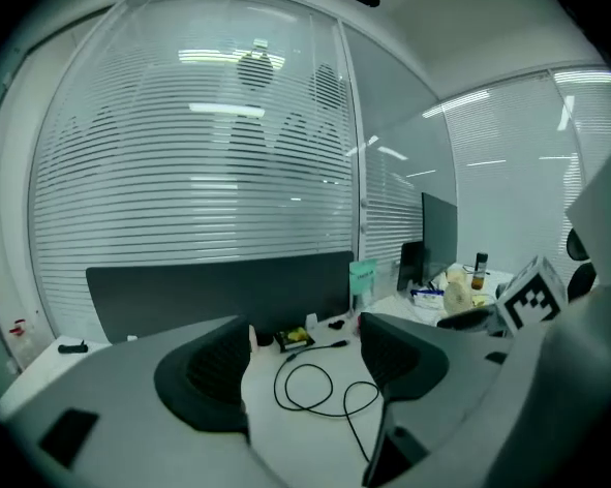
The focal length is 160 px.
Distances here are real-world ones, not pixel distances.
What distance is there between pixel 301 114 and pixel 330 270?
1.833 feet

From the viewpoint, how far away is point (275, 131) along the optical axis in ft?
1.436

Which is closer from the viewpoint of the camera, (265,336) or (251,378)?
(251,378)

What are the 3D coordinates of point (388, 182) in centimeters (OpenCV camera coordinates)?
(39.2, -29.2, 66.0)

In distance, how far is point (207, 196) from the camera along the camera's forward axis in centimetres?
38.4

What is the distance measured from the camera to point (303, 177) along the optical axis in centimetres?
49.4

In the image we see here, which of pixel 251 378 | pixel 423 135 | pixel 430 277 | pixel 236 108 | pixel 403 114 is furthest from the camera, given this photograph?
pixel 423 135

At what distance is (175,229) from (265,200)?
26.9cm

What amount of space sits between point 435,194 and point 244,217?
4.108 ft

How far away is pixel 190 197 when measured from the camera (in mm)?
365

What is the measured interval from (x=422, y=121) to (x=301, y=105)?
1023mm

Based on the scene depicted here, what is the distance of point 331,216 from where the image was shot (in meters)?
0.553

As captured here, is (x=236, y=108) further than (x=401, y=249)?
No

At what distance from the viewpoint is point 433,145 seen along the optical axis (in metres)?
0.881

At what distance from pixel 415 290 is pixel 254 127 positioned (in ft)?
3.080

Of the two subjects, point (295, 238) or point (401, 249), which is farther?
point (401, 249)

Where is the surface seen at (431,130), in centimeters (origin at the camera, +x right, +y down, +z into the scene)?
(100.6, -90.6, 87.0)

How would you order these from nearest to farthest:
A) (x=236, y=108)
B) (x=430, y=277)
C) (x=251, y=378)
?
(x=251, y=378) → (x=236, y=108) → (x=430, y=277)

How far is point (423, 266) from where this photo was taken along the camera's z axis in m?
0.545

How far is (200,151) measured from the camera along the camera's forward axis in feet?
1.172

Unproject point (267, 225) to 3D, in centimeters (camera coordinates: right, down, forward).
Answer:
(-11.5, -5.4, 46.2)

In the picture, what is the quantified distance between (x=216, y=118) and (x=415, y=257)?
1.026m

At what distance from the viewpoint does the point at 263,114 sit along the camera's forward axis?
1.353 ft
